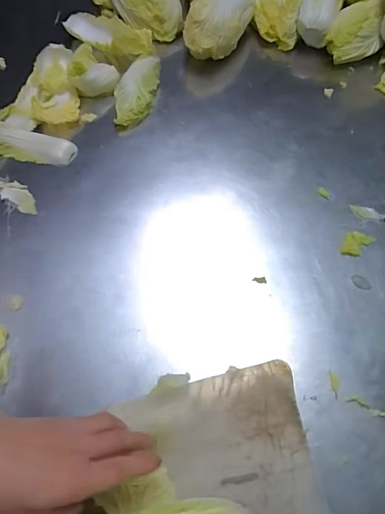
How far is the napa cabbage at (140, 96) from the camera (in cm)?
65.8
